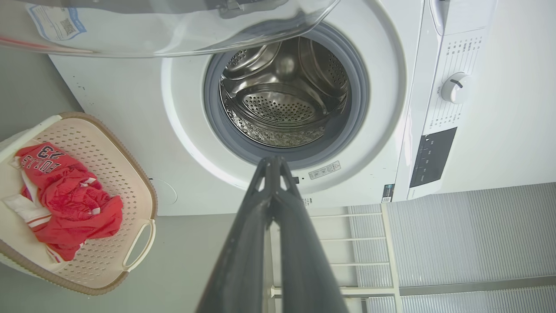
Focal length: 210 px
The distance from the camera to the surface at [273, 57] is 749 mm.
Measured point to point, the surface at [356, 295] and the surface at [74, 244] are 2300 mm apart.
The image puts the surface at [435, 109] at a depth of 436 mm.
